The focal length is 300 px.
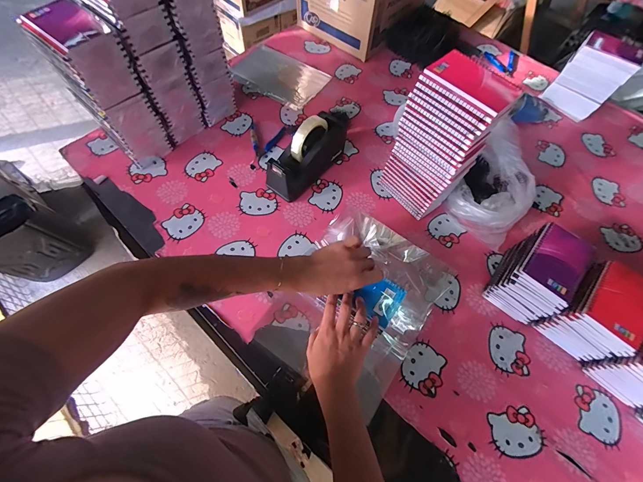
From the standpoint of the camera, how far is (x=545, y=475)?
0.48 m

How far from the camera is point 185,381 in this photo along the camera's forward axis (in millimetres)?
1328

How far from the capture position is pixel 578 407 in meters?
0.53

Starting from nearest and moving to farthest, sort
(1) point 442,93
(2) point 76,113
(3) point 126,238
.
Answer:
(1) point 442,93 → (3) point 126,238 → (2) point 76,113

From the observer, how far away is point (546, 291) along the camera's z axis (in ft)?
1.63

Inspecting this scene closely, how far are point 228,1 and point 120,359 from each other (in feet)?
7.27

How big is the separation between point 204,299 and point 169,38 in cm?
51.3

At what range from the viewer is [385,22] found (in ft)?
2.98

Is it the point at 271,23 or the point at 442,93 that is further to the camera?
the point at 271,23

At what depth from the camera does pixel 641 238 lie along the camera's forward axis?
27.53 inches

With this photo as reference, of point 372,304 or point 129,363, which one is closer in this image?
point 372,304

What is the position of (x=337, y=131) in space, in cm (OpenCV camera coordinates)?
(3.7, -25.1, 68.9)

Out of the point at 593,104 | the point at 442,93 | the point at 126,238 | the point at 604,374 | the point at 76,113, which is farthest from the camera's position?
the point at 76,113

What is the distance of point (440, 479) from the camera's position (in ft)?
1.55

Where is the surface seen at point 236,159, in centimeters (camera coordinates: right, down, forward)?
(-20.6, -19.9, 73.7)

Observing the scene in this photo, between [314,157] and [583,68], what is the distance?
766 millimetres

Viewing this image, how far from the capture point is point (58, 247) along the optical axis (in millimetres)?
1371

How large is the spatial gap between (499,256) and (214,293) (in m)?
0.58

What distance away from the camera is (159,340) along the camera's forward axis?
1.39 metres

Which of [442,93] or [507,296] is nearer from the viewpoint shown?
[442,93]

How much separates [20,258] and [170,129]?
3.834ft

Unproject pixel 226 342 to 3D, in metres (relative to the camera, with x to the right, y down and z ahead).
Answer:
(-0.171, 0.184, 0.544)

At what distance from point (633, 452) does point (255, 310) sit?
68.0 cm
